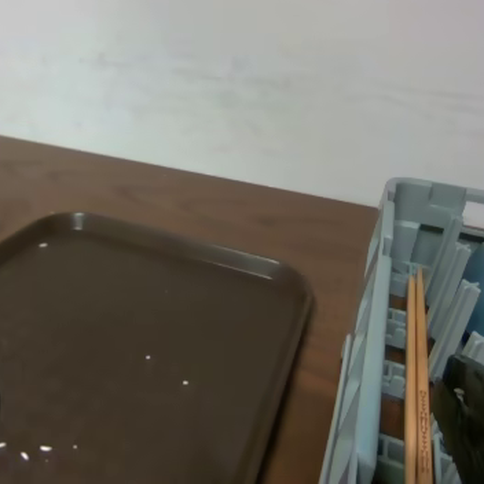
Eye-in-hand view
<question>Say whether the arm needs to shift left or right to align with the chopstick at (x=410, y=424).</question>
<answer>right</answer>
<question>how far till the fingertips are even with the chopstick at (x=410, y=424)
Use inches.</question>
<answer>5.1</answer>
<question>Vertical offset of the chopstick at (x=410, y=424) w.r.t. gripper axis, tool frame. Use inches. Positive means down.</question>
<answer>5.9</answer>
